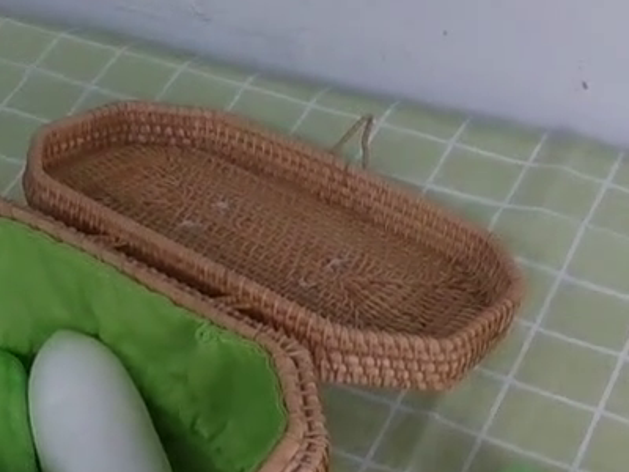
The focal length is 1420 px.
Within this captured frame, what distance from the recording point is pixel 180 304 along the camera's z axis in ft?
2.118

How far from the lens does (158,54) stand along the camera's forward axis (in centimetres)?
96.8

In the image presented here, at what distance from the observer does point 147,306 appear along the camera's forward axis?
65.4 cm

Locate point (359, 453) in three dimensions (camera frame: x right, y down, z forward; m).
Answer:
(0.023, 0.113, 0.743)

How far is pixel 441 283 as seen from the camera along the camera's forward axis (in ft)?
2.497

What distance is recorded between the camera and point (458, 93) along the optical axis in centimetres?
91.0

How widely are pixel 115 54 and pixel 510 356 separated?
358 mm

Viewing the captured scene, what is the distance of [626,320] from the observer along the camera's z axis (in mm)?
803

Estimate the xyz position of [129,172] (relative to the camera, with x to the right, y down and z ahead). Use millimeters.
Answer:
(-103, -36, 790)

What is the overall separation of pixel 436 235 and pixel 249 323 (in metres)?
0.175

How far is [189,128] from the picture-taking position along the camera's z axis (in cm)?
81.1

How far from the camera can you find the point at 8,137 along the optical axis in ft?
3.007

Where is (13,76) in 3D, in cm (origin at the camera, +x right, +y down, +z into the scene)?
(-20.4, -10.9, 95.7)

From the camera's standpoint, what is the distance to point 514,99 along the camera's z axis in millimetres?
897
